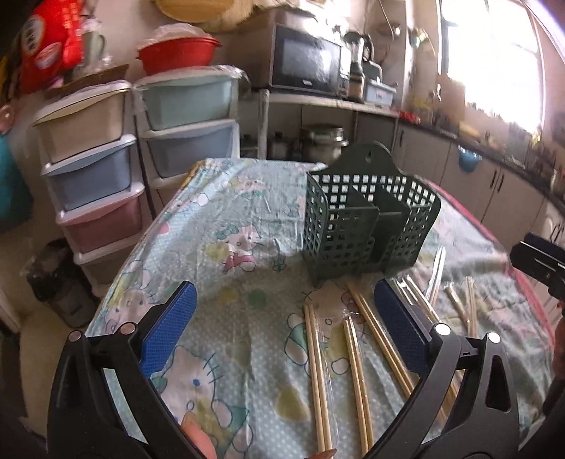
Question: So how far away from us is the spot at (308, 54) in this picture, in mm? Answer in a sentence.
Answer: Looking through the camera, the spot at (308, 54) is about 660mm away.

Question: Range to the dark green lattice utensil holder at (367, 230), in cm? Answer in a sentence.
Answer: In camera coordinates, the dark green lattice utensil holder at (367, 230) has a depth of 23.3cm.

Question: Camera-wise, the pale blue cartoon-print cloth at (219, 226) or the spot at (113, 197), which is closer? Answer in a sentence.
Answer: Comparing the pale blue cartoon-print cloth at (219, 226) with the spot at (113, 197), the nearer to the camera is the pale blue cartoon-print cloth at (219, 226).

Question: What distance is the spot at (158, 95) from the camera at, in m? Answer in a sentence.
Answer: The distance between the lens and the spot at (158, 95) is 0.468m.

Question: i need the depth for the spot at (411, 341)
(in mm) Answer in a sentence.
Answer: The estimated depth of the spot at (411, 341) from the camera is 66mm.

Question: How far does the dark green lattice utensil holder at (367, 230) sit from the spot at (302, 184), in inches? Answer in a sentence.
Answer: The spot at (302, 184) and the dark green lattice utensil holder at (367, 230) are 12.2in apart.

